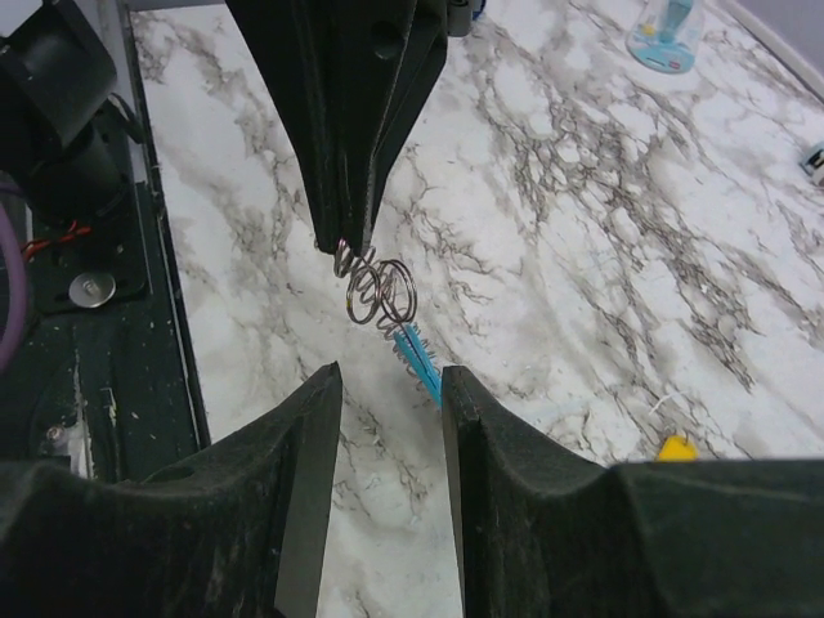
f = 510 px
1. A gripper heading camera-right to come level with the marble halts here. Which error is this, overshot or stopped short?
stopped short
2. If this photo were rotated 180 degrees, which would then sit nearer the bottom edge, the small yellow key at x=676, y=449 or the marble?
the marble
3. Suppose a grasp at the current spot misses the marble. Seen from the camera, which side of the marble did the empty grasp land on, right or left?
left
4. If you cropped rows off the bottom of the photo one at a time, which of the small yellow key at x=676, y=449 or the marble would disappear first?
the small yellow key
